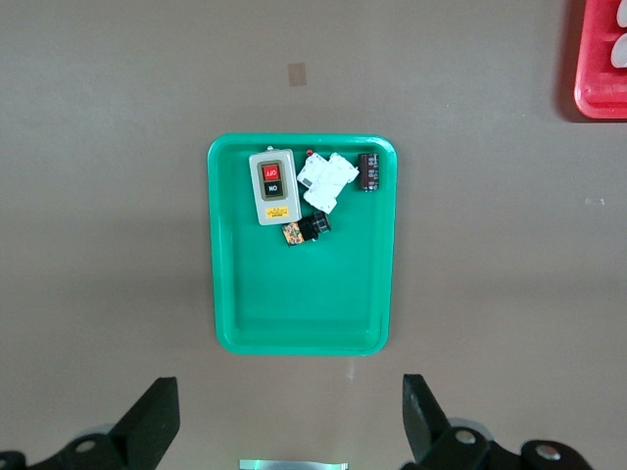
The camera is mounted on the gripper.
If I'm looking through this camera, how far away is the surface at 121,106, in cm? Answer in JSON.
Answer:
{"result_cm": 53.6}
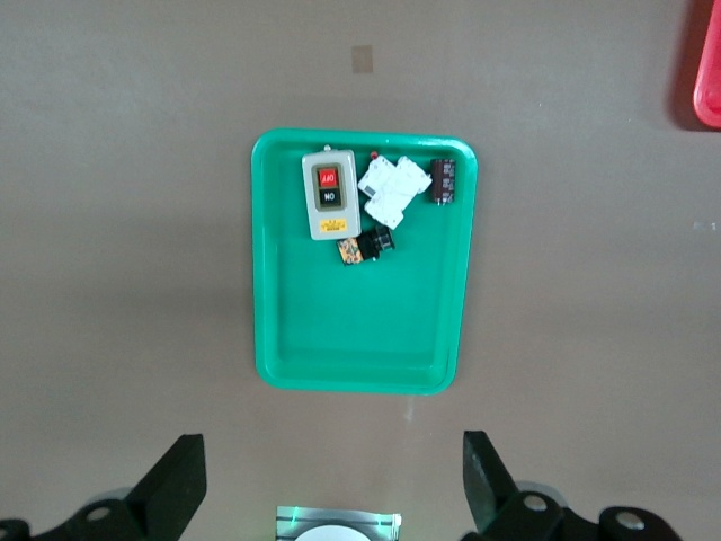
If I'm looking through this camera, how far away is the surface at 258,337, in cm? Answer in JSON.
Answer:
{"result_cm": 56.6}
